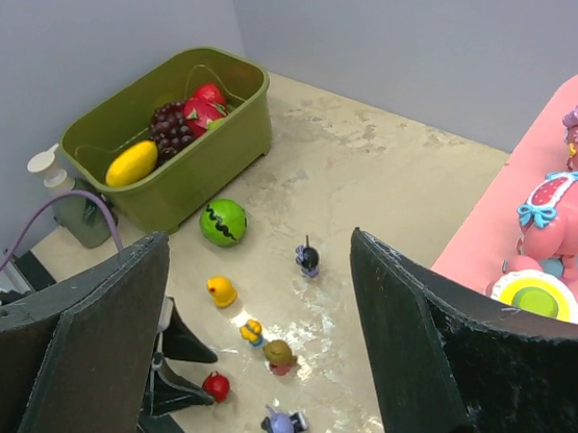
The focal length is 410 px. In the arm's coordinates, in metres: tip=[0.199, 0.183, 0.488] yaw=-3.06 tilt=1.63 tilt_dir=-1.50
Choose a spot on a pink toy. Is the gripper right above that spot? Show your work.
Pink toy: at (552, 214)
Going straight down, the gripper lands: below the image
Error right in the image ≈ 0.136 m
Error up in the image ≈ 0.040 m
Image right, in the arm's axes = (cos(yaw), sin(yaw)) = (cos(-3.06), sin(-3.06)) = (-0.997, -0.082)
Image up, in the arm's axes = (-sin(yaw), cos(yaw)) = (0.082, -0.997)
Move = error right · image right + error up · image up = 0.136 · (-0.997, -0.082) + 0.040 · (0.082, -0.997) = (-0.132, -0.051) m
Target = tip + move = (0.199, 0.183) + (-0.132, -0.051) = (0.067, 0.132) m
Distance to move = √((-0.132)² + (-0.051)²) = 0.142 m
Lined up (within 0.02 m)? 0.142 ≥ 0.02, so no
